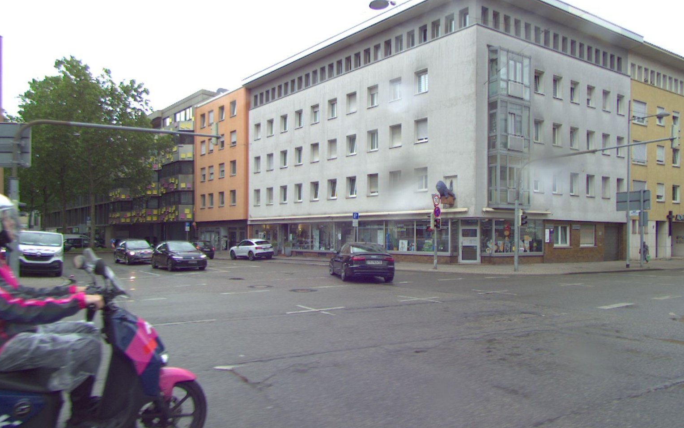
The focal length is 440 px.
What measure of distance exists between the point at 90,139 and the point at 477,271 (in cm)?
3700

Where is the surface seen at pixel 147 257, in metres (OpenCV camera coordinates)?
(-11.61, 2.48, 25.75)

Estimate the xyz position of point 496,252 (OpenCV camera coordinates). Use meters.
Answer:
(9.21, 2.22, 26.73)

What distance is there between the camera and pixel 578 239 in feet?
103

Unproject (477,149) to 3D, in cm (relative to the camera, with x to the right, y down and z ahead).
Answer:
(767, -350, 2559)

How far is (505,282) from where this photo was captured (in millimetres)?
14055

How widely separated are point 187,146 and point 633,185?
4322 centimetres

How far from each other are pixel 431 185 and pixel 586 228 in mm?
12940

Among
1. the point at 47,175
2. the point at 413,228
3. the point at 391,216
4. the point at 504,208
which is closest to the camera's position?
the point at 504,208

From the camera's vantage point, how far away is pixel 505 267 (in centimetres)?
2294

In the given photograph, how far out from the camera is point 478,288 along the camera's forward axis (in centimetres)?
1260

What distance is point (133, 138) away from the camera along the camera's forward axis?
148 feet

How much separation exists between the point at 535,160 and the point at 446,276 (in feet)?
50.3

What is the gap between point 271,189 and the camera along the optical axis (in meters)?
38.8

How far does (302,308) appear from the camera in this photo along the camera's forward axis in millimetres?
9108

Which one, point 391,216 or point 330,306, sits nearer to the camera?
point 330,306

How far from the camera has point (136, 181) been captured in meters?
45.6

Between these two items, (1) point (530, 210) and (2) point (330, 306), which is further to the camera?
(1) point (530, 210)

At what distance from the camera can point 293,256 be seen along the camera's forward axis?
3271 cm

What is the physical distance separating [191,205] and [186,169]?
13.1 feet

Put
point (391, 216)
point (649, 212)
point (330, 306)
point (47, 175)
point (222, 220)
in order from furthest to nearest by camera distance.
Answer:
point (47, 175)
point (222, 220)
point (649, 212)
point (391, 216)
point (330, 306)

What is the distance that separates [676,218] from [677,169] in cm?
465
